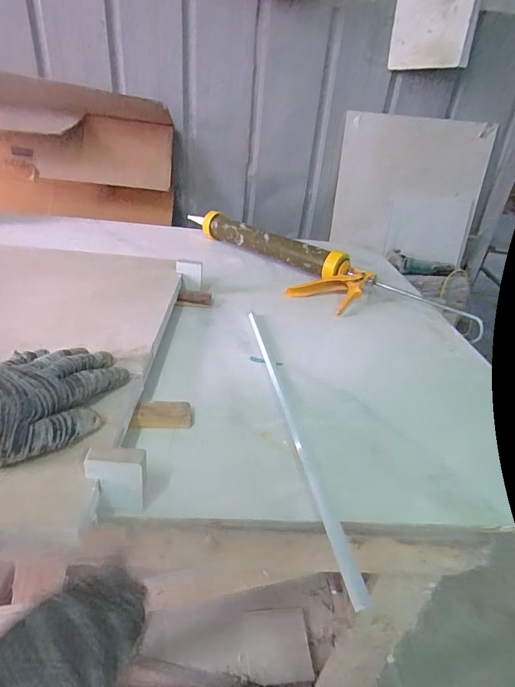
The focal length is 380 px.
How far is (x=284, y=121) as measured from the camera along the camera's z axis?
1451 millimetres

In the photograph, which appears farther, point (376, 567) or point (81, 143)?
point (81, 143)

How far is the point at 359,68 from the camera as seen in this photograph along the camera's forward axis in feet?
4.06

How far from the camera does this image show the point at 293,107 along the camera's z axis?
1.42 metres

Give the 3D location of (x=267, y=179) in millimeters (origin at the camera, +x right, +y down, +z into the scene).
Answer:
(40, -642, 1510)

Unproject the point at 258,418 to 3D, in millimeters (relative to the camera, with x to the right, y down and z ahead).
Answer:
(1, 80, 412)

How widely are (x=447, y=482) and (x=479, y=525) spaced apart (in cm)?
4.5

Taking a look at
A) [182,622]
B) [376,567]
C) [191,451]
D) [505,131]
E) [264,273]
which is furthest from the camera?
[505,131]

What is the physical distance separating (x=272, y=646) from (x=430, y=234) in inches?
55.57

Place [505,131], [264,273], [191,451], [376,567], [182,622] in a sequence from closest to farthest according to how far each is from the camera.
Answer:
[191,451]
[376,567]
[264,273]
[182,622]
[505,131]

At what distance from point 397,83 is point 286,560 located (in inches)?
53.99

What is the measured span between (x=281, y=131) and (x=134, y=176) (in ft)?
2.00

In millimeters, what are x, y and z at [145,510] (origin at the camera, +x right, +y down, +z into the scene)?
(-89, 132, 306)

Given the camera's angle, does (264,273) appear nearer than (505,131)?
Yes

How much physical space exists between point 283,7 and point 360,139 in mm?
461

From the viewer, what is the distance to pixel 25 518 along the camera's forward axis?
0.826 feet

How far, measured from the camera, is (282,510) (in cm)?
31.8

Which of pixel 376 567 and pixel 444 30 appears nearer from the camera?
pixel 376 567

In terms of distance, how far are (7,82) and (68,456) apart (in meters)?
1.17

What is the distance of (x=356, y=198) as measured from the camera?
4.854 ft

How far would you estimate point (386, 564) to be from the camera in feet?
1.65

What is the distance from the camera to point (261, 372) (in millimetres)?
488

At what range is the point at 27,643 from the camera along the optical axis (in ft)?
0.86
